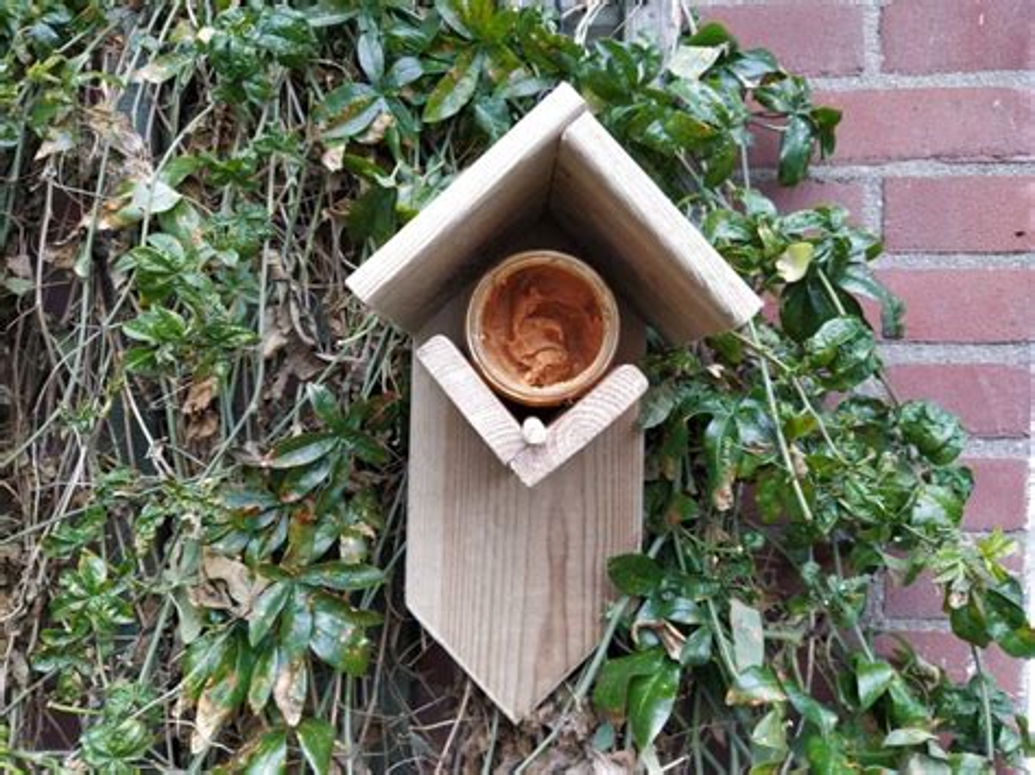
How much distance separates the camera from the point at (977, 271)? 102.0 cm.
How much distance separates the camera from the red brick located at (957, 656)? 101.3 cm.
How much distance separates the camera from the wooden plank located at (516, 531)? 93.5 cm.
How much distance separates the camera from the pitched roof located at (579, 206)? 88.1 cm.
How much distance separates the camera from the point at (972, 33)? 102.4 cm.
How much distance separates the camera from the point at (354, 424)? 94.2 cm.
